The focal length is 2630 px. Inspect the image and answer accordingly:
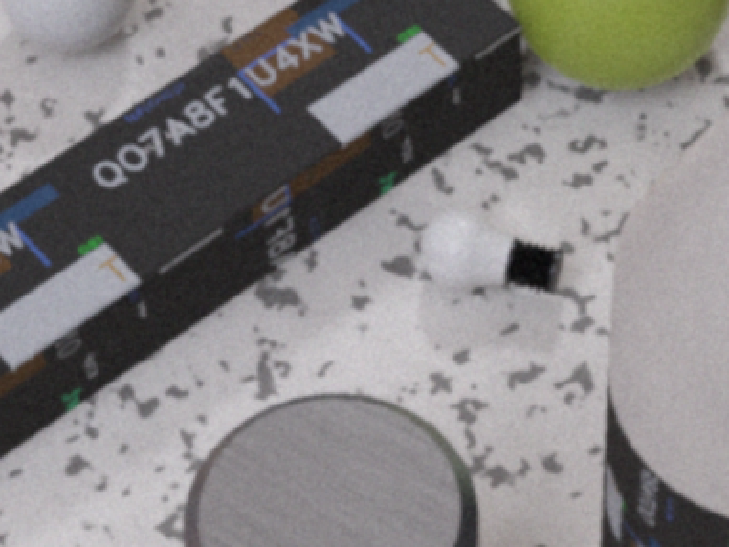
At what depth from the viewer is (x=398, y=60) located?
758 millimetres

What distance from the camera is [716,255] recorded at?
49.9cm

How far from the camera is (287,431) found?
59.3 centimetres

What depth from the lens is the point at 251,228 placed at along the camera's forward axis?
29.14 inches

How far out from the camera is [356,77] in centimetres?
75.6
